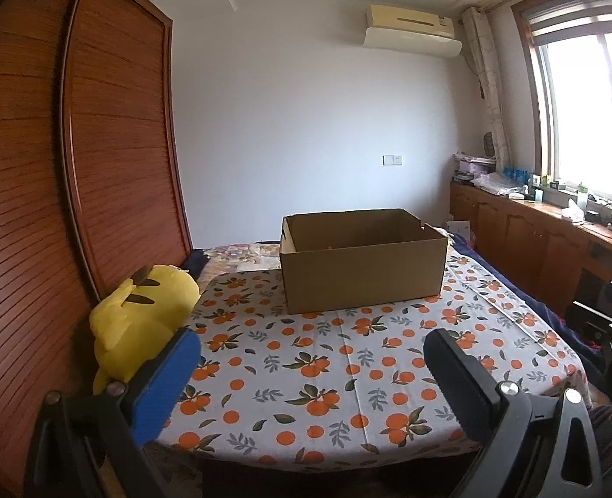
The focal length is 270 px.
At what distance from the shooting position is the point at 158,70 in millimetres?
926

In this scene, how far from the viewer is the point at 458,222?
2012mm

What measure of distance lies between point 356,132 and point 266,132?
2.451 ft

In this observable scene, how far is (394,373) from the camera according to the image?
322 millimetres

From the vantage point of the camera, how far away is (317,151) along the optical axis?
6.920 feet

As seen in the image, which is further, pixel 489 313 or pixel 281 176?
pixel 281 176

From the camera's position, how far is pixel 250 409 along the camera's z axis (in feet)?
0.930

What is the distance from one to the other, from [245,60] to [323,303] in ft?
7.241

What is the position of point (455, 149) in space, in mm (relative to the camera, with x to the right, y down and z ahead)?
(1371, -928, 2066)

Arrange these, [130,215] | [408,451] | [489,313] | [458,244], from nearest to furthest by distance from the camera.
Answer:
[408,451]
[489,313]
[130,215]
[458,244]

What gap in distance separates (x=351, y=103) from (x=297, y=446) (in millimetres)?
2263

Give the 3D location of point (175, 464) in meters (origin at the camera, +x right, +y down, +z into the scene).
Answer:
(-0.175, 0.281, 0.233)

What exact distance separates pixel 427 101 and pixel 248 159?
1658 mm

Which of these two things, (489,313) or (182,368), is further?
(489,313)

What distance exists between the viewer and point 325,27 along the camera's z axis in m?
1.687

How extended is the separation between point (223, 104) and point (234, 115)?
14.8cm

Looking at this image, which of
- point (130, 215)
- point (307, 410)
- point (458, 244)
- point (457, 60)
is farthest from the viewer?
point (457, 60)

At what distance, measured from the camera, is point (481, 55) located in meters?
1.436

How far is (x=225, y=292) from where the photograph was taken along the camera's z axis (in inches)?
22.33

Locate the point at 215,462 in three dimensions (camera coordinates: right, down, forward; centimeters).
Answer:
(-10.8, 24.6, 22.4)

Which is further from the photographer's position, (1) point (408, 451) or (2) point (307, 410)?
(2) point (307, 410)

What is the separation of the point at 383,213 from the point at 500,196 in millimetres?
1477

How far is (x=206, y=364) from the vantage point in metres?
0.361
